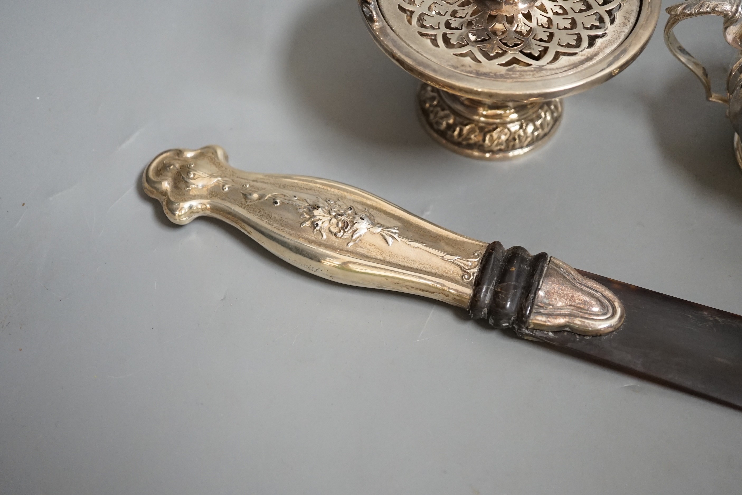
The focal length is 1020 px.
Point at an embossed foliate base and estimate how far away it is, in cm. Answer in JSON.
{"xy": [486, 124], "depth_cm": 34.1}
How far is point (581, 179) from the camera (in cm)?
33.7
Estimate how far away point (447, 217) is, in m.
0.329
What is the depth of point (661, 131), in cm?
34.6
